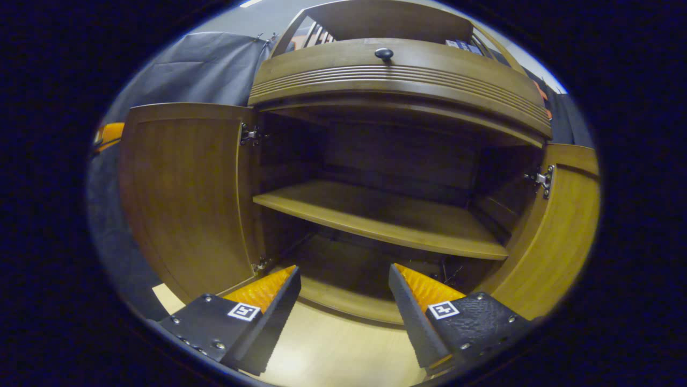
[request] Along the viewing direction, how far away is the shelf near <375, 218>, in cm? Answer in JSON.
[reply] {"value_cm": 28.0}
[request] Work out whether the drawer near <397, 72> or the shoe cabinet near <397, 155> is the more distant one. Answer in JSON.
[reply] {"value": "shoe cabinet"}
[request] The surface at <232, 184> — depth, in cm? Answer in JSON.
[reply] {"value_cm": 26.7}
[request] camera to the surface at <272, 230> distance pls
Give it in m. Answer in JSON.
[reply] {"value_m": 0.405}
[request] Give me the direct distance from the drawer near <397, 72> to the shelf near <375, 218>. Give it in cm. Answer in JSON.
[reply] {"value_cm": 25.0}
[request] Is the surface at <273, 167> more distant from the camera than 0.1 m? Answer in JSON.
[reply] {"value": true}
